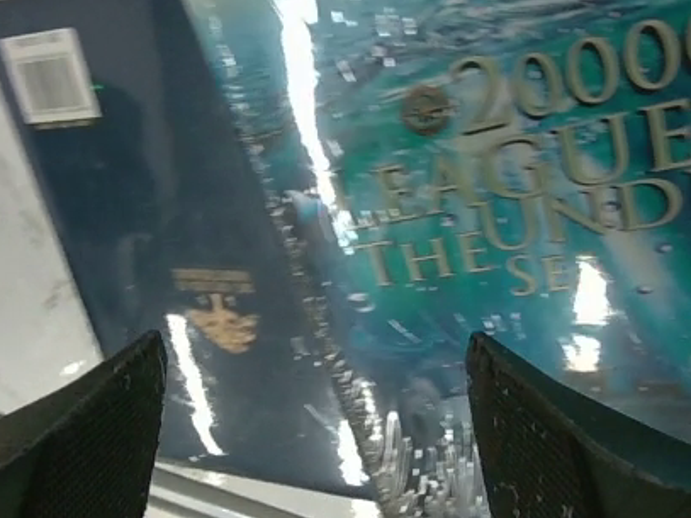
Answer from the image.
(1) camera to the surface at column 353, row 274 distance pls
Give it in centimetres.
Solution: Around 19.5 centimetres
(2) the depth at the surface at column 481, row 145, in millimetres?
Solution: Around 168 millimetres
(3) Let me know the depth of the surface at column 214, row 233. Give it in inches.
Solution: Around 9.3 inches
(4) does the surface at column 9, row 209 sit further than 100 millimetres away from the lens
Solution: Yes
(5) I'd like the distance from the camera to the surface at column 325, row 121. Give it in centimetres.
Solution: Around 17.9 centimetres
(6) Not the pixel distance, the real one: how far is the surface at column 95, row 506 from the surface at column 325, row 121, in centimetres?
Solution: Around 11.4 centimetres
